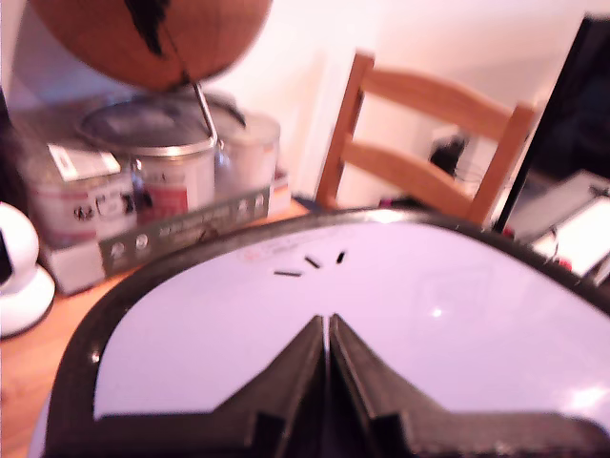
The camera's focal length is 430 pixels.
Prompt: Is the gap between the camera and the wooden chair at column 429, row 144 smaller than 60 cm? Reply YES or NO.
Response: NO.

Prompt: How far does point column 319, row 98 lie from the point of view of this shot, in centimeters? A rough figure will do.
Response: Around 90 cm.

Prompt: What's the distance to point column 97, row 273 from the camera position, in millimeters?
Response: Around 468 mm.

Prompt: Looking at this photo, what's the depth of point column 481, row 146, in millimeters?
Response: Around 1422 mm.

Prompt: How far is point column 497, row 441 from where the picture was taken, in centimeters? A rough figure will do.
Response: Around 5 cm.

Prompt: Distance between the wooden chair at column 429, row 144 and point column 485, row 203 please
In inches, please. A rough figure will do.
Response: Around 25 in.

